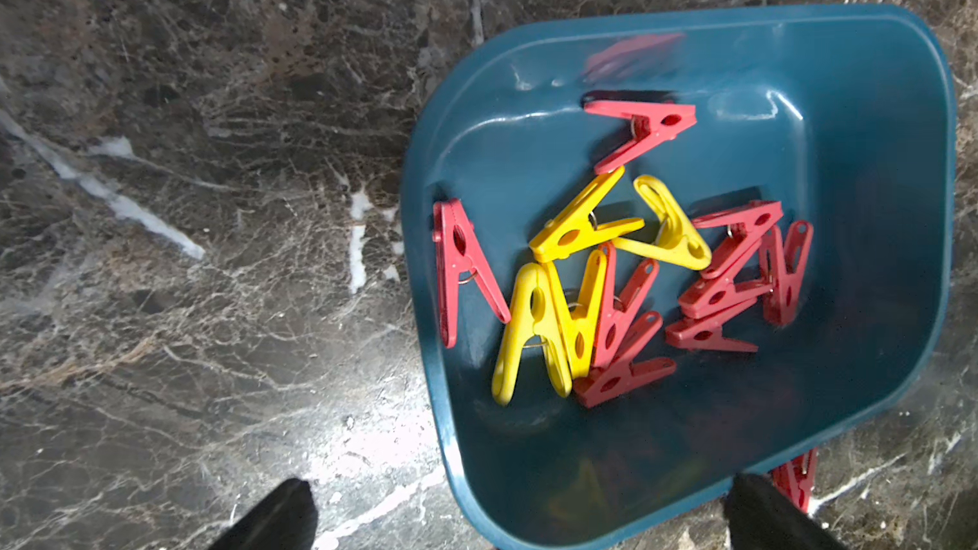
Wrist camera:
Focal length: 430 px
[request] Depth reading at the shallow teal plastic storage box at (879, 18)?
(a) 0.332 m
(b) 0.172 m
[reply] b
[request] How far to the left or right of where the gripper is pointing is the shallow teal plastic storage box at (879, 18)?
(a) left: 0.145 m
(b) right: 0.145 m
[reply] b
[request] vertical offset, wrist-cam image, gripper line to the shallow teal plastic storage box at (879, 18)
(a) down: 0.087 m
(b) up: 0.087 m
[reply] b
